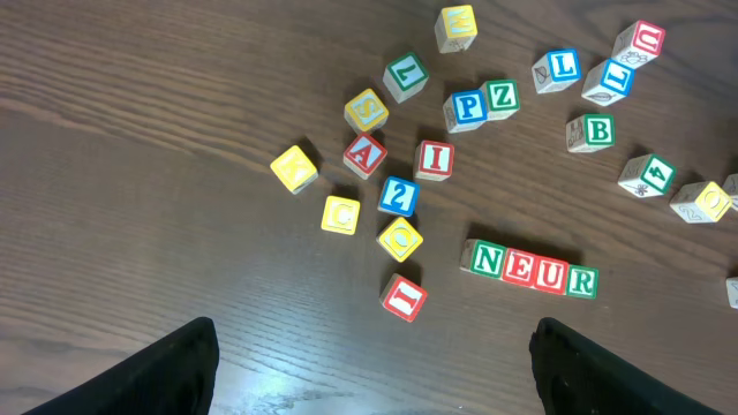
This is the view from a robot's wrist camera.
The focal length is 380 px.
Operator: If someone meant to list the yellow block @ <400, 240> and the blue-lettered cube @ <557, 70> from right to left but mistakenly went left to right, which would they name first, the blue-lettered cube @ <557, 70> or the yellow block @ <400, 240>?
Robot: The yellow block
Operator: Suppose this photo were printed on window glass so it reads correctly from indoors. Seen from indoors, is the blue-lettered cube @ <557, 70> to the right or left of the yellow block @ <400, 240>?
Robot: Right
